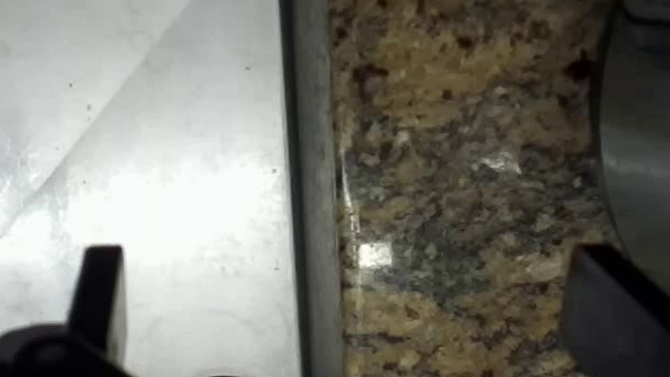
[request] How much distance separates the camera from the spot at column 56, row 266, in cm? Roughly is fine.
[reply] 49 centimetres, roughly.
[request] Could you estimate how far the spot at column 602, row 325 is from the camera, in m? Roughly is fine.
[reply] 0.16 metres from the camera.
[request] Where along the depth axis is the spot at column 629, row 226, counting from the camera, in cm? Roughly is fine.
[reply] Looks like 32 centimetres.
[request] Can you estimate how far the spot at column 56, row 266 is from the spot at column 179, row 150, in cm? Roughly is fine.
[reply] About 11 centimetres.
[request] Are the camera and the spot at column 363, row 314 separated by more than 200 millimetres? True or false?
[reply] True.
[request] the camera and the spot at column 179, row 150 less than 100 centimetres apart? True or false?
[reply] True.
